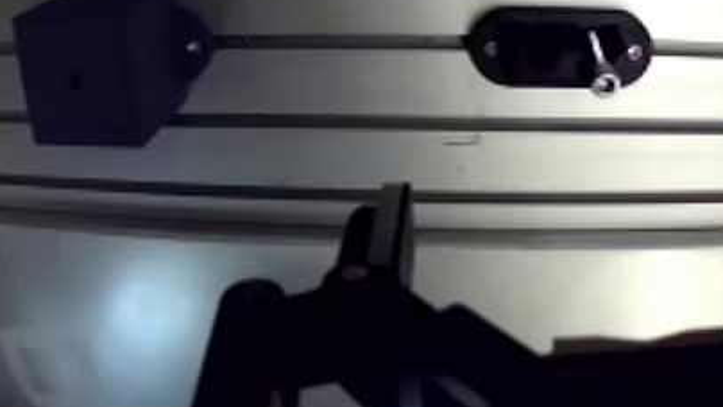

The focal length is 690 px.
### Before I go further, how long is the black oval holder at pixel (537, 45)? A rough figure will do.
about 11 centimetres

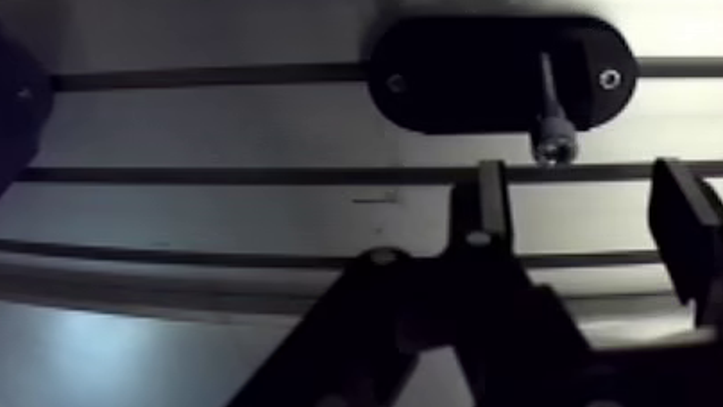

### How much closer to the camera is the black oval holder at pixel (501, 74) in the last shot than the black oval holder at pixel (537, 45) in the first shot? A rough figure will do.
12 centimetres

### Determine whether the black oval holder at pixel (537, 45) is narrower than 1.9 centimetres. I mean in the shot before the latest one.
no

